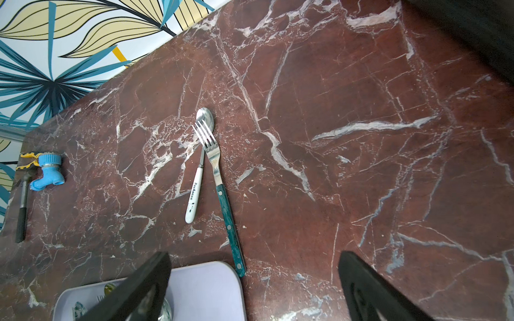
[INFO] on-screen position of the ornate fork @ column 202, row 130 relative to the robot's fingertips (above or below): Above.
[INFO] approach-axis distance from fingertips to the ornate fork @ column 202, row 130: 21.8 cm.
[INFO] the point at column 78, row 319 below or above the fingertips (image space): Below.
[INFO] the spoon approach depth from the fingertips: 23.5 cm.
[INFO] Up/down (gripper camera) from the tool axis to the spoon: Up.
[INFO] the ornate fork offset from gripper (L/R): Left: 8.4 cm.
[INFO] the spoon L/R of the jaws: Left.
